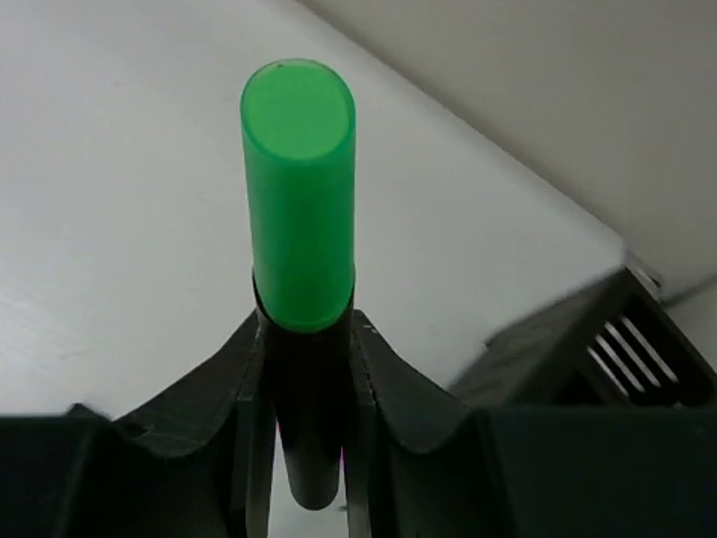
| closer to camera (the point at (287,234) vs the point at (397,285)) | the point at (287,234) |
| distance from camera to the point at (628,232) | 66 cm |
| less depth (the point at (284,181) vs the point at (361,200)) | the point at (284,181) |
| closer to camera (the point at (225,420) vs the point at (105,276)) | the point at (225,420) |
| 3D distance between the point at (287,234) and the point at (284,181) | 1 cm |
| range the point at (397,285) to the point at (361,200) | 8 cm |
